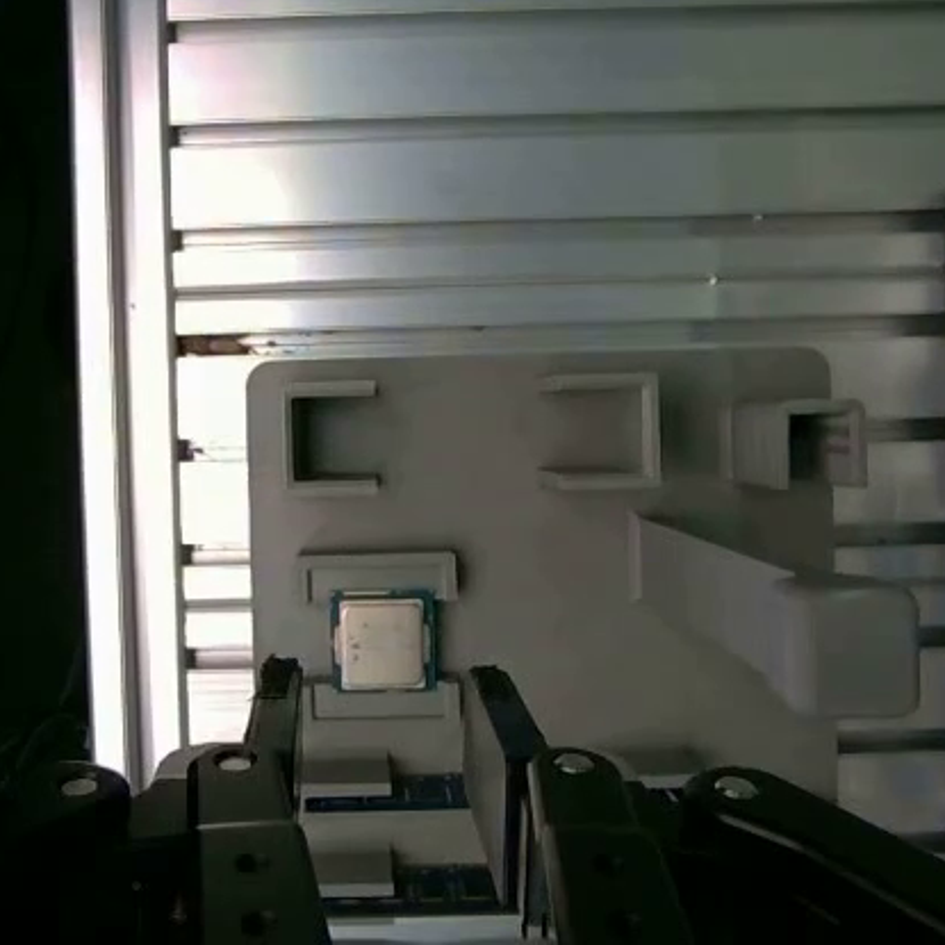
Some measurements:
Q: how wide the small square silver cpu at (383, 631) is? Reply in plain English.
A: Probably around 34 mm.
